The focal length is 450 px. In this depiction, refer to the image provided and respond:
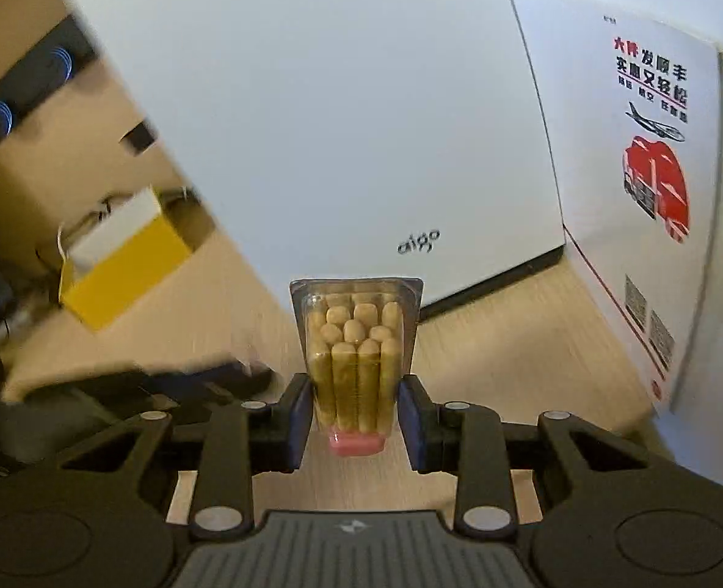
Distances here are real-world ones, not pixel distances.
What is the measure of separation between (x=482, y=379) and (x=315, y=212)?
135 mm

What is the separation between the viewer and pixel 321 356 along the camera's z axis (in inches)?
4.75

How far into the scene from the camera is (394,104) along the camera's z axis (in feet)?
0.721

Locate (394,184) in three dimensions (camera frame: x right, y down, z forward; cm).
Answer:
(1.8, -6.0, 24.8)

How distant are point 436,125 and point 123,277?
0.427 m

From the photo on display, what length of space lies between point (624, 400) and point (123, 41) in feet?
1.018

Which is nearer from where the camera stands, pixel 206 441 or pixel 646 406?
pixel 206 441

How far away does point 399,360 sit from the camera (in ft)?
0.395

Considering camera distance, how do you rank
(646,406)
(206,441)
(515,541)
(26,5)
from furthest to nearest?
(26,5) → (646,406) → (206,441) → (515,541)

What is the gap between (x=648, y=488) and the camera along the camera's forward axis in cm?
5.9

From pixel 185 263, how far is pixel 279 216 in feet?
1.003

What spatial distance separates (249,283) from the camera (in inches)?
16.63

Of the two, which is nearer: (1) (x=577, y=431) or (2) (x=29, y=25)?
(1) (x=577, y=431)

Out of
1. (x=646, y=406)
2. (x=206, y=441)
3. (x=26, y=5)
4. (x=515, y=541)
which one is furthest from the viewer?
(x=26, y=5)

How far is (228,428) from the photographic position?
0.086 meters

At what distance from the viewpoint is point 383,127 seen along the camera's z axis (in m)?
0.227

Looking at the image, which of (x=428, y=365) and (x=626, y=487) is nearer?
(x=626, y=487)

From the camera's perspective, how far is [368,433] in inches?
5.24

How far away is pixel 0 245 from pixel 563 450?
81.0cm

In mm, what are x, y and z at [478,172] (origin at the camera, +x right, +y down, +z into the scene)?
(67, -70, 252)

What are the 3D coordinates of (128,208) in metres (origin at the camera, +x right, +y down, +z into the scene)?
(-0.331, -0.123, 0.589)

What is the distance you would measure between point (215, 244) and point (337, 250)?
0.285 metres

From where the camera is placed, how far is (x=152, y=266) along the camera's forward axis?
50.6 centimetres
